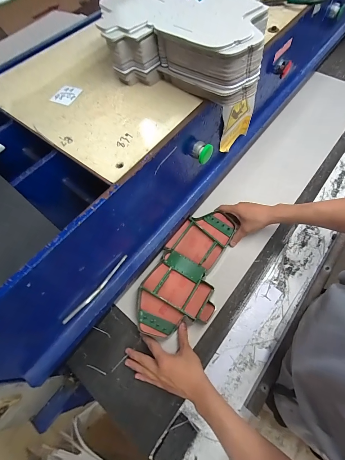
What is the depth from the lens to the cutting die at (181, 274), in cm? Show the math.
Edge pixels: (199, 217), (165, 338)
True span across the view ≈ 29.8 cm
Span in pixels = √((199 − 165)² + (338 − 217)²) = 126 px
Focal length ≈ 240 px
Distance from the camera = focal length × true span ÷ span in pixels = 240 × 29.8 ÷ 126 = 56.8 cm
